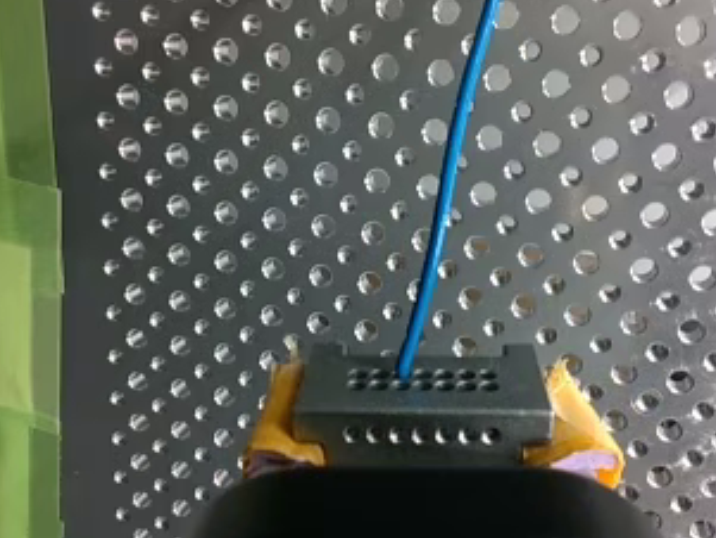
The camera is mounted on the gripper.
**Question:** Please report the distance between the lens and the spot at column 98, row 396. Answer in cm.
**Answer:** 32.9 centimeters

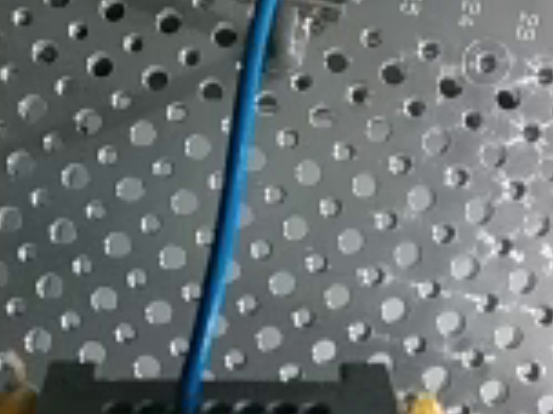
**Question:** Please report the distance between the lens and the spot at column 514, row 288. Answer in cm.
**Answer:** 38.8 centimeters

